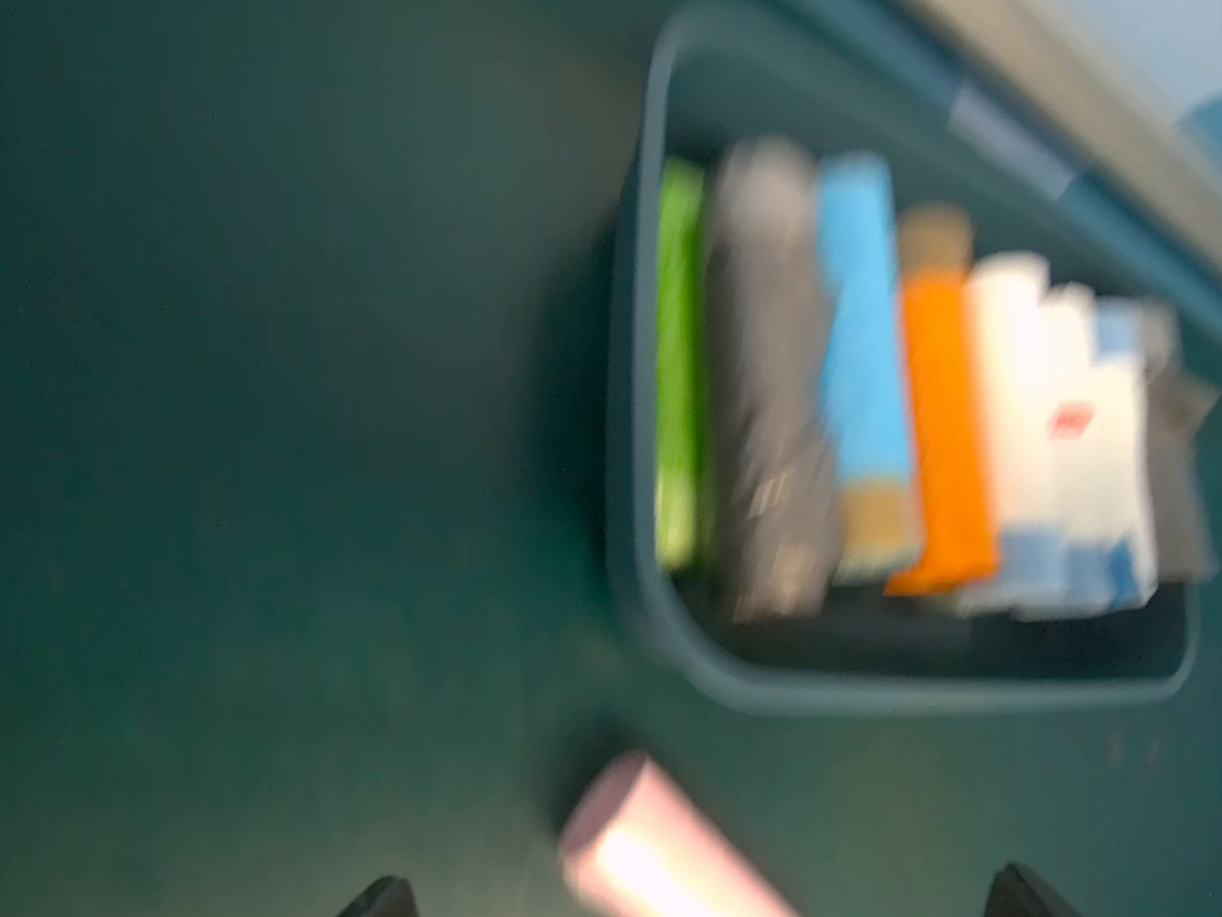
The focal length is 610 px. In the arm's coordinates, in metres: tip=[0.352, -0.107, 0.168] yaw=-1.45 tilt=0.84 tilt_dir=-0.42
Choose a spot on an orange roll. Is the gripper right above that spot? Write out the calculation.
Orange roll: pixel (935, 234)
Where the gripper would land: (488, 769)
Gap right in the picture: about 0.151 m
Gap up in the picture: about 0.202 m
Picture right, in the arm's axes = (cos(yaw), sin(yaw)) = (cos(-1.45), sin(-1.45)) = (0.121, -0.993)
Picture up, in the arm's axes = (-sin(yaw), cos(yaw)) = (0.993, 0.121)
Move = gap right * picture right + gap up * picture up = 0.151 * (0.121, -0.993) + 0.202 * (0.993, 0.121) = (0.219, -0.126) m
New position = tip + move = (0.352, -0.107) + (0.219, -0.126) = (0.571, -0.233) m
Distance to move = sqrt(0.219^2 + (-0.126)^2) = 0.253 m
Lined up (within 0.02 m)? 0.253 >= 0.02, so no
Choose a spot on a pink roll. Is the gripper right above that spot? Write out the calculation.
Pink roll: pixel (654, 870)
Where the gripper would land: (488, 769)
Gap right in the picture: about 0.051 m
Gap up in the picture: about -0.030 m
Picture right, in the arm's axes = (cos(yaw), sin(yaw)) = (cos(-1.45), sin(-1.45)) = (0.121, -0.993)
Picture up, in the arm's axes = (-sin(yaw), cos(yaw)) = (0.993, 0.121)
Move = gap right * picture right + gap up * picture up = 0.051 * (0.121, -0.993) + (-0.030) * (0.993, 0.121) = (-0.024, -0.054) m
New position = tip + move = (0.352, -0.107) + (-0.024, -0.054) = (0.328, -0.161) m
Distance to move = sqrt((-0.024)^2 + (-0.054)^2) = 0.059 m
Lined up (within 0.02 m)? 0.059 >= 0.02, so no
